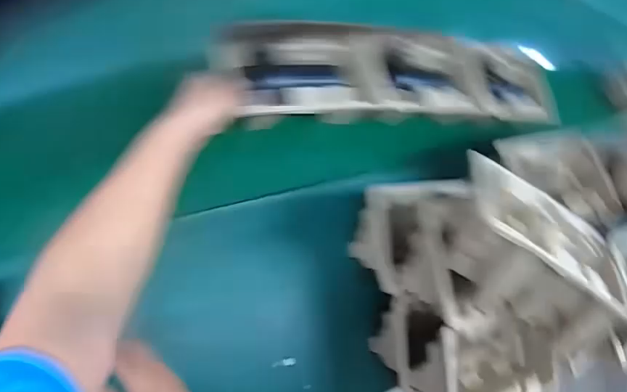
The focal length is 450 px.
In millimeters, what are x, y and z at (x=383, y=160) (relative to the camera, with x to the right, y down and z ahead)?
(134, -71, 845)

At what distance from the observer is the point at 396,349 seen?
58.5 centimetres

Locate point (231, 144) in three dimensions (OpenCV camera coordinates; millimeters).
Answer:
(-130, -85, 715)

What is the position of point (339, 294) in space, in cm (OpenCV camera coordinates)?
(4.1, 14.6, 66.8)

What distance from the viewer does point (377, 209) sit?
0.602 m

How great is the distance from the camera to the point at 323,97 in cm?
61.8

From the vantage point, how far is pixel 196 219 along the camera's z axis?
647 mm

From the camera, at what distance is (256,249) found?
654 mm

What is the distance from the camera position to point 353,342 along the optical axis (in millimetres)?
651

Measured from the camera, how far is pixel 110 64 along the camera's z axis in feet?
2.407

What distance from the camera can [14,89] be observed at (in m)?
0.601

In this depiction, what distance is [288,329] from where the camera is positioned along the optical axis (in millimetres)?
629
